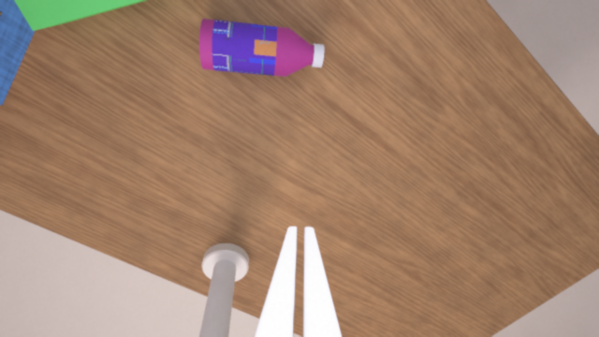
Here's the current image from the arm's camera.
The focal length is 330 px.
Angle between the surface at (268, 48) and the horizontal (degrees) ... 17
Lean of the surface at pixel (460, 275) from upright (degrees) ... 90
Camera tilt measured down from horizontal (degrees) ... 60
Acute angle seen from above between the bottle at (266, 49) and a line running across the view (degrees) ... 6
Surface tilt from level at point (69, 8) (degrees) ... 0
